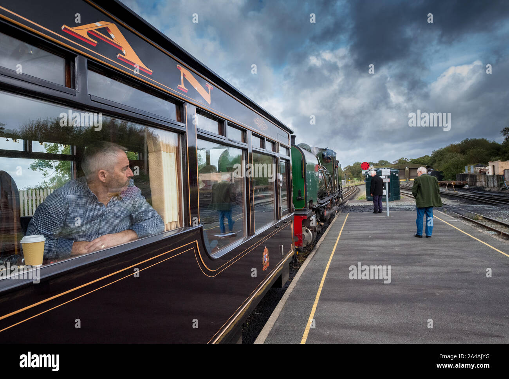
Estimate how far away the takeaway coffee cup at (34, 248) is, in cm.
141.9
